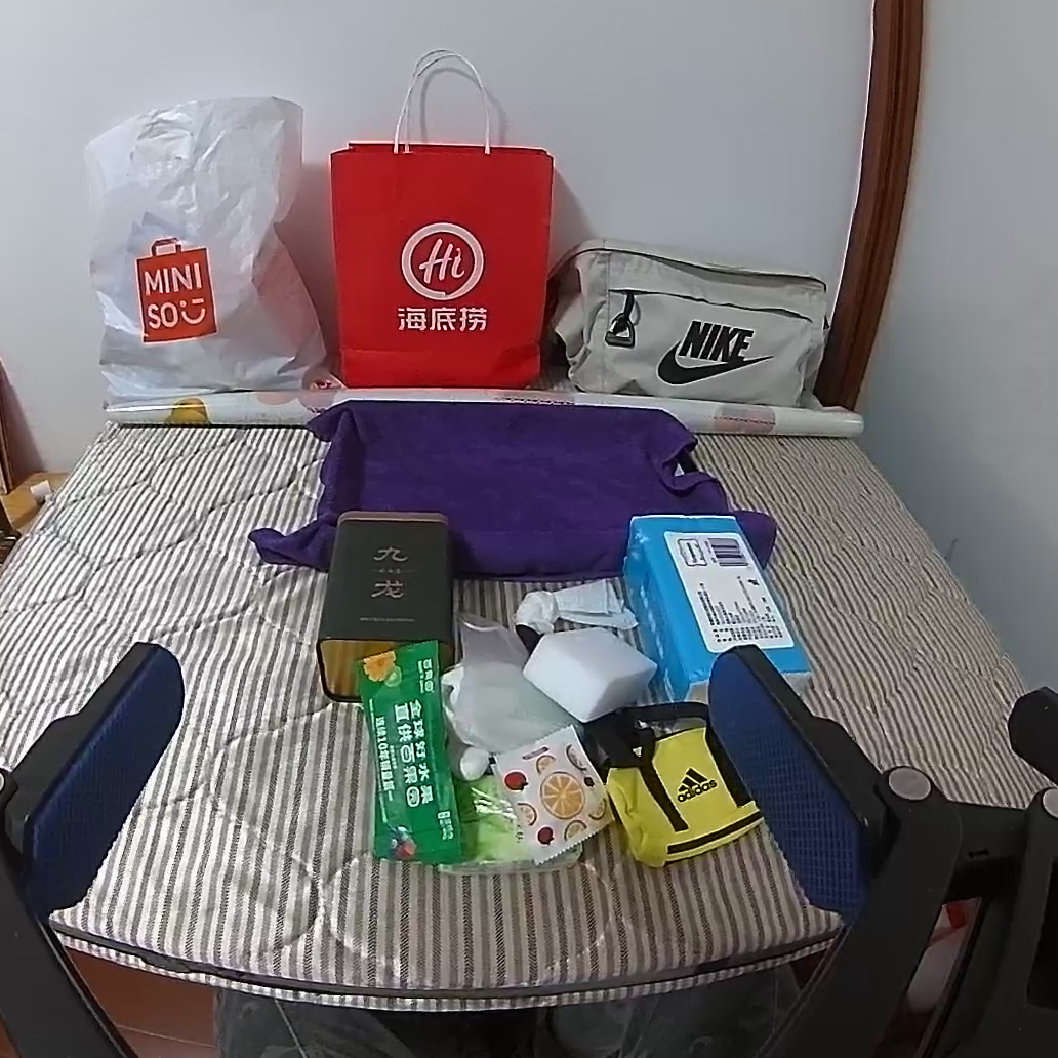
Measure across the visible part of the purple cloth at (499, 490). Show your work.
Real span ≈ 34.7 cm
Endpoints: (323, 483), (726, 500)
Span in the image = √((726 − 323)² + (500 − 483)²) = 403 px
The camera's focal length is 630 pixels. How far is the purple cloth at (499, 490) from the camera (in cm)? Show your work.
Depth = focal length × real span / span in the image = 630 × 34.7 / 403 = 54.2 cm
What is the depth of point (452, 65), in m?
0.622
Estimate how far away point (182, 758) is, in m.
0.333
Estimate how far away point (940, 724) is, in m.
0.343
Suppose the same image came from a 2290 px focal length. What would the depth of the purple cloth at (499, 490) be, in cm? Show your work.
Depth = focal length × real span / span in the image = 2290 × 34.7 / 403 = 197.2 cm
